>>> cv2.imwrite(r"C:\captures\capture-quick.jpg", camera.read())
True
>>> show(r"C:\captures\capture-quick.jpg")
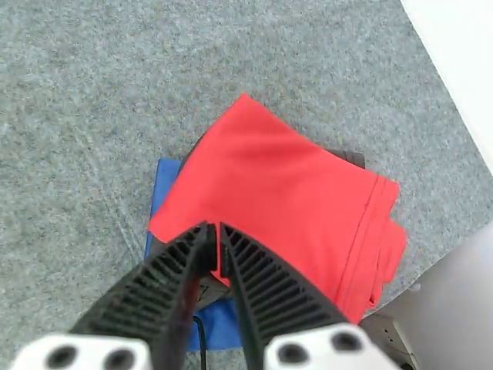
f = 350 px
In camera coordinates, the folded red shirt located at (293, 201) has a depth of twenty-seven centimetres.
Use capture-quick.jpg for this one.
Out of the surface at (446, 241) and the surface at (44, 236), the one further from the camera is the surface at (446, 241).
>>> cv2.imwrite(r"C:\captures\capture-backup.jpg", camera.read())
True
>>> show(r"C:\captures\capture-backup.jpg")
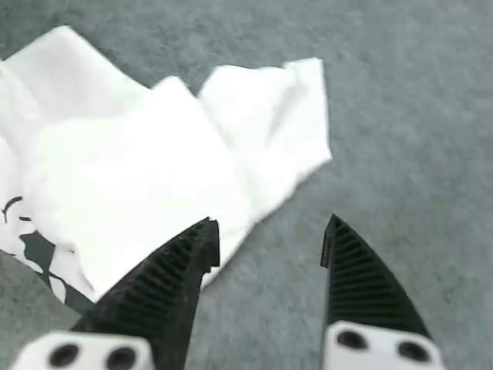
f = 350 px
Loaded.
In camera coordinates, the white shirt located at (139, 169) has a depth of twenty-five centimetres.
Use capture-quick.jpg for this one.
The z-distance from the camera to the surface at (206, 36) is thirty-five centimetres.
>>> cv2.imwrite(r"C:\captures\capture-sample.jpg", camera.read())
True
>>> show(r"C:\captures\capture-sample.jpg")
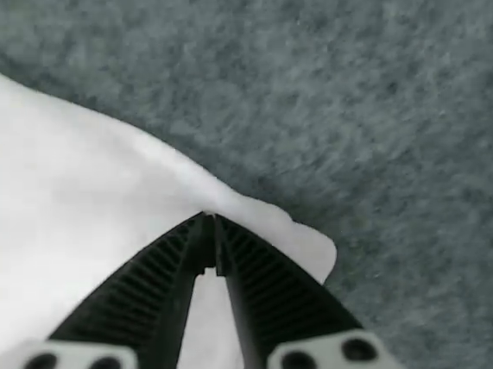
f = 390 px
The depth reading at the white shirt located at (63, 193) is eleven centimetres.
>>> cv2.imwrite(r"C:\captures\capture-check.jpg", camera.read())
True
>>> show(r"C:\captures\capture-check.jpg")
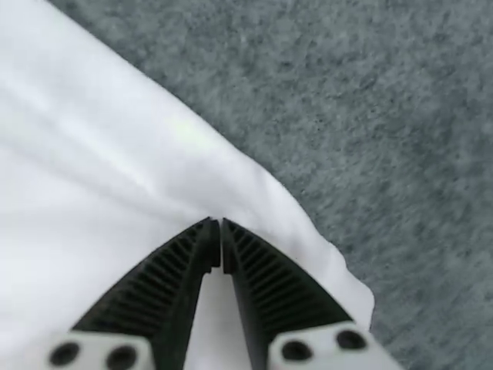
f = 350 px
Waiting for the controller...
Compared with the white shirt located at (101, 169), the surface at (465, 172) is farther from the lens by two centimetres.
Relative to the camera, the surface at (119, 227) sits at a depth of twelve centimetres.
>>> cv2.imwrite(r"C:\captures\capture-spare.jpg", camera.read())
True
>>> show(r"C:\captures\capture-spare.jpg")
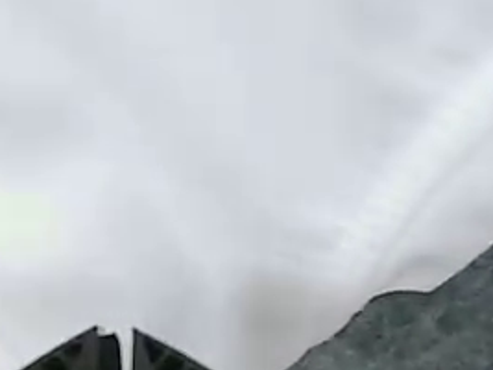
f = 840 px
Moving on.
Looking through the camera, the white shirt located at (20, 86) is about sixteen centimetres away.
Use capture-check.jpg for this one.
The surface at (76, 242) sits twelve centimetres from the camera.
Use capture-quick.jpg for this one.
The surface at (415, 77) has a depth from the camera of forty centimetres.
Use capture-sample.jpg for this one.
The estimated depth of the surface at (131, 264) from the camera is ten centimetres.
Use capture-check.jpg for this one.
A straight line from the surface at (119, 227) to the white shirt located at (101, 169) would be two centimetres long.
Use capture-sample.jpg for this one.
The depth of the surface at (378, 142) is eleven centimetres.
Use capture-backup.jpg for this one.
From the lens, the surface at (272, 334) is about twenty-seven centimetres away.
